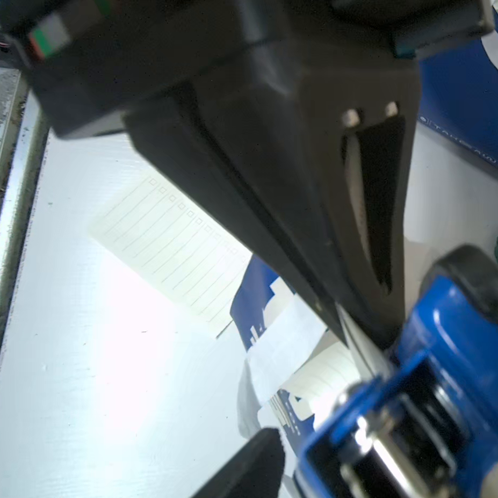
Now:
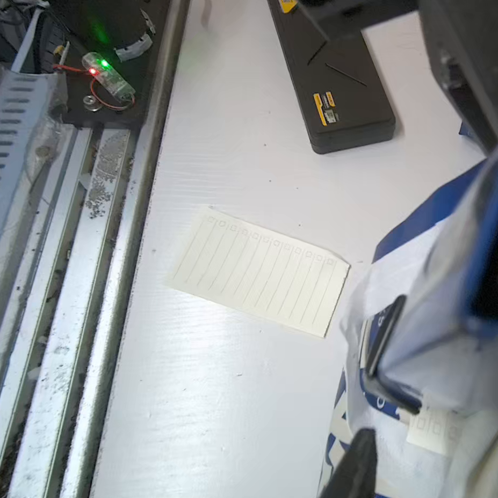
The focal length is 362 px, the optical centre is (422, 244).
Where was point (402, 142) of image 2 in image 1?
hidden
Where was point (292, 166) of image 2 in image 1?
hidden
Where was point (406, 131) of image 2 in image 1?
hidden
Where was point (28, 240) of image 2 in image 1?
out of view
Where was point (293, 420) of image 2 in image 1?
[199, 375]
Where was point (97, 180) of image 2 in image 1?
out of view
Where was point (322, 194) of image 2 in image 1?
hidden
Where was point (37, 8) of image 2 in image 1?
out of view
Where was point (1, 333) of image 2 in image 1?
out of view
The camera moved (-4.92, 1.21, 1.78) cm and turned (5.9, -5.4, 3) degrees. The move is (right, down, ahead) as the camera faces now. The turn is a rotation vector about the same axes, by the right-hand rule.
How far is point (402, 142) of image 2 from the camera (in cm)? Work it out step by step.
In image 1: hidden, so can't triangulate
Depth: about 40.2 cm
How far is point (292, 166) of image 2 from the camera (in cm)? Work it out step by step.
In image 1: hidden, so can't triangulate
Depth: about 36.7 cm
